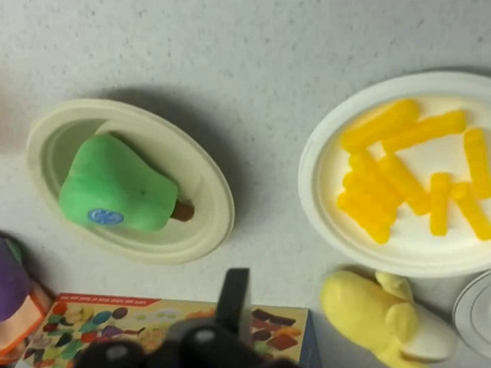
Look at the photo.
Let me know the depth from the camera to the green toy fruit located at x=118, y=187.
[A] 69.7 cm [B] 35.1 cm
[B] 35.1 cm

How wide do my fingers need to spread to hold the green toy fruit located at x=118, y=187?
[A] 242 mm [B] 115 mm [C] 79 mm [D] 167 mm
[C] 79 mm

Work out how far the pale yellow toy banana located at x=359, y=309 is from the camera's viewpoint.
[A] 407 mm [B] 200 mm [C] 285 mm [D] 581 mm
[A] 407 mm

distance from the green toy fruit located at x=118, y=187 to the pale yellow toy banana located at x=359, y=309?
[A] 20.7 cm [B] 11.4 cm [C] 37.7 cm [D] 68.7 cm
[A] 20.7 cm

